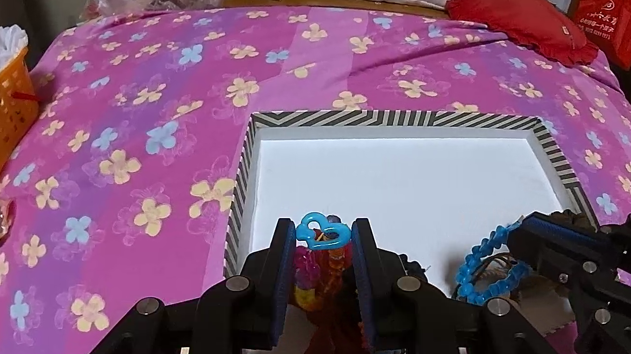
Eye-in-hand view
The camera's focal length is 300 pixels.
Input: Tell me the actual length of the blue heart charm located at <304, 233>. [centimetres] Number only.
Output: 2.2
